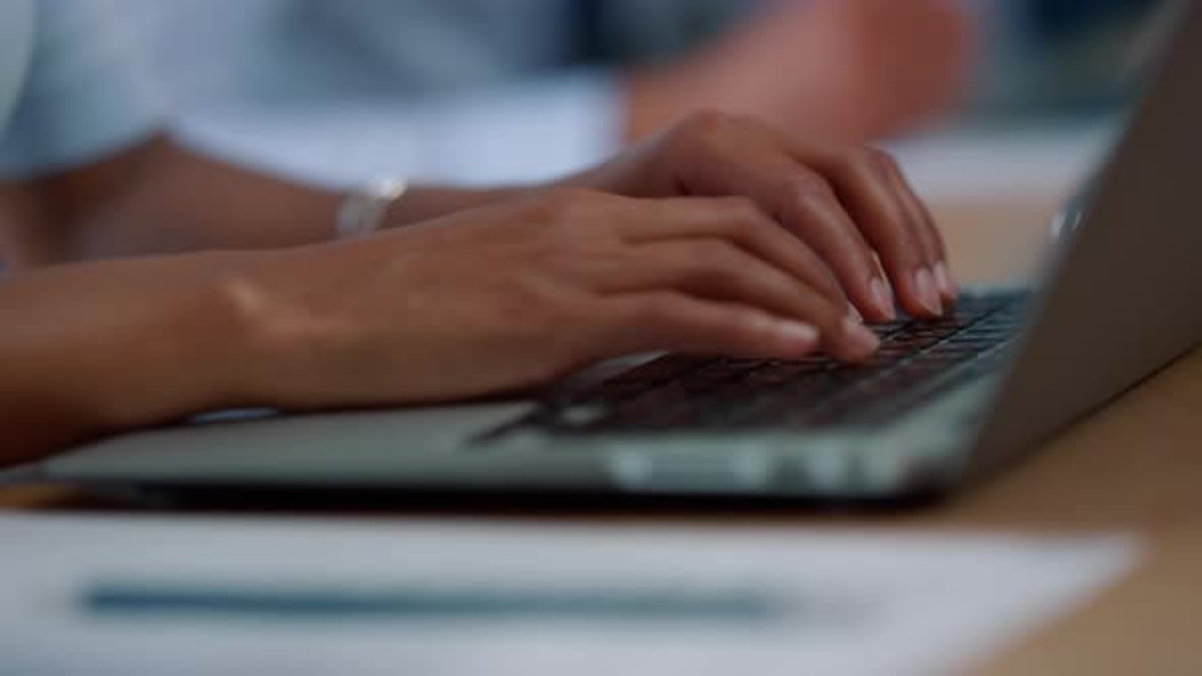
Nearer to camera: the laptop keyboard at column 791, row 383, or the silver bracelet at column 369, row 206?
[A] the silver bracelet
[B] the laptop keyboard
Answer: [B]
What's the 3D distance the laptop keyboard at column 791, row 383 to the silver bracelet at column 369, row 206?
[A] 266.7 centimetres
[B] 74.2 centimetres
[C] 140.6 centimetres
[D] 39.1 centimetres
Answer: [D]
